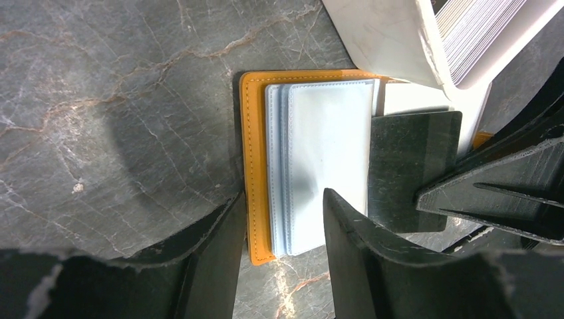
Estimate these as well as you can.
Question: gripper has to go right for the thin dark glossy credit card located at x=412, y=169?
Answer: yes

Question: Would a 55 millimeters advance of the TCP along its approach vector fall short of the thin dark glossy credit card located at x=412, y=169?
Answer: no

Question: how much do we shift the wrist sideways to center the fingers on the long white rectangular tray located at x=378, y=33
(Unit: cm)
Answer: right by 4.1 centimeters

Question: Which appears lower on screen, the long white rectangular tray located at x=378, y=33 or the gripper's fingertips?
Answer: the gripper's fingertips

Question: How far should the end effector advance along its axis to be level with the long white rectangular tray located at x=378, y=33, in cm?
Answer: about 3.7 centimeters

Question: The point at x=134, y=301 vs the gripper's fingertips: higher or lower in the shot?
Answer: lower

